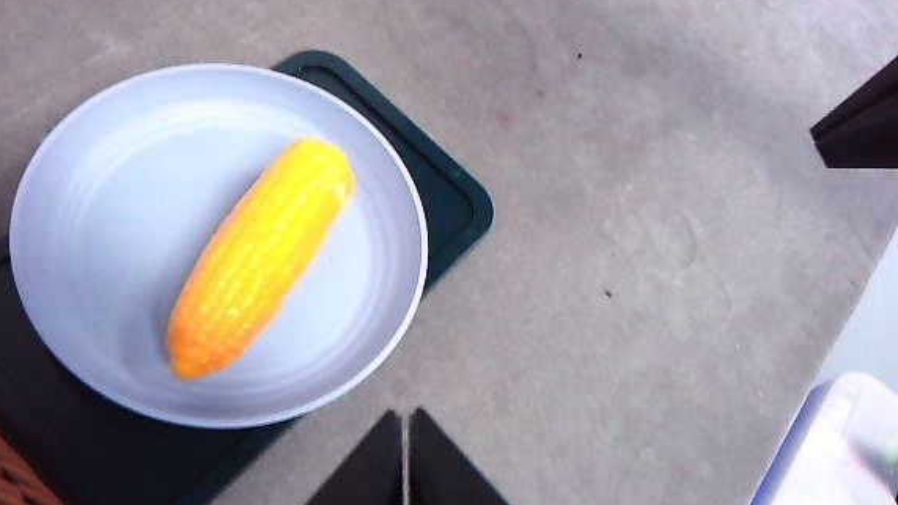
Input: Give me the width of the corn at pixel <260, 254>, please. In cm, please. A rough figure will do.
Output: Roughly 5 cm.
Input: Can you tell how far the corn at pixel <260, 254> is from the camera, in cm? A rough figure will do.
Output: Looks like 34 cm.
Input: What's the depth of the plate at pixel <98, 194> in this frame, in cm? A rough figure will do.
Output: I'd say 37 cm.
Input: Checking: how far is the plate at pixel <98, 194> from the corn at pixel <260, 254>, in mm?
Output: roughly 98 mm
